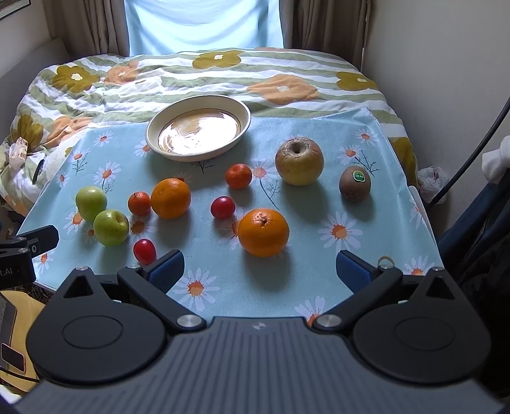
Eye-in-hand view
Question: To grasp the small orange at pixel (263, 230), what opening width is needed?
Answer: It's about 0.061 metres across.

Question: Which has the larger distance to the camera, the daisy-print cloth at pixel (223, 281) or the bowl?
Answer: The bowl, I'd say.

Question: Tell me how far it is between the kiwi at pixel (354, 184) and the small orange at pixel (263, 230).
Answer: ~0.158 metres

